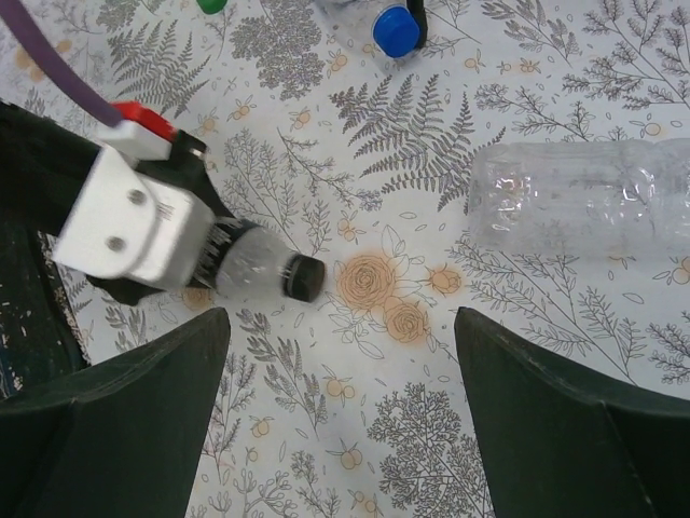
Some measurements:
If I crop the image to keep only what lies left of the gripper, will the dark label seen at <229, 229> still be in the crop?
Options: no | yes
yes
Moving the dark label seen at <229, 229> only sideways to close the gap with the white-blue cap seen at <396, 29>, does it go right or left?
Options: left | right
right
